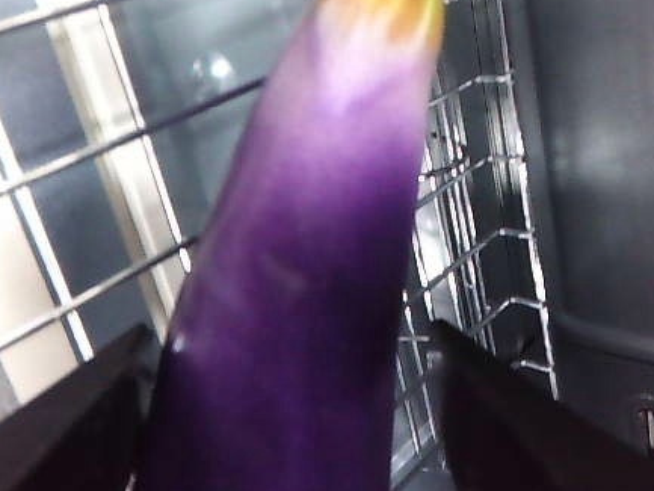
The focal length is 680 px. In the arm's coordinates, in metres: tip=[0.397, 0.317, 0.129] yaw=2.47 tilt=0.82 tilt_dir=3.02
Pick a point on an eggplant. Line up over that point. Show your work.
Eggplant: pixel (308, 274)
Where the gripper would land: (295, 344)
Gap right in the image ≈ -0.010 m
Gap up in the image ≈ 0.015 m
Image right, in the arm's axes = (cos(yaw), sin(yaw)) = (cos(2.47), sin(2.47)) = (-0.783, 0.622)
Image up, in the arm's axes = (-sin(yaw), cos(yaw)) = (-0.622, -0.783)
Move = gap right × image right + gap up × image up = -0.010 × (-0.783, 0.622) + 0.015 × (-0.622, -0.783) = (-0.001, -0.018) m
New position = tip + move = (0.397, 0.317) + (-0.001, -0.018) = (0.396, 0.299) m
Distance to move = √((-0.001)² + (-0.018)²) = 0.018 m
Already lined up (within 0.02 m)? 0.018 < 0.02, so yes
